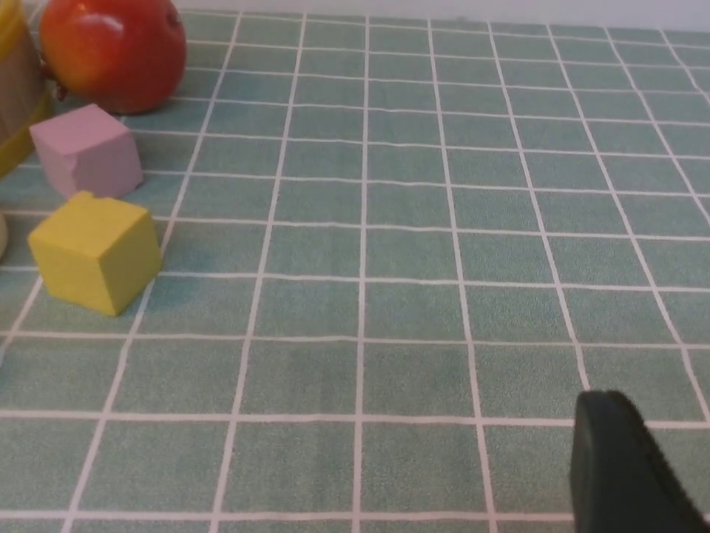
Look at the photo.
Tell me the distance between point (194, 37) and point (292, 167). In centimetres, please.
17.7 centimeters.

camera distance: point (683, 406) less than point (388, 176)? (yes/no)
Yes.

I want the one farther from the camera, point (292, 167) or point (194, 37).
Point (194, 37).

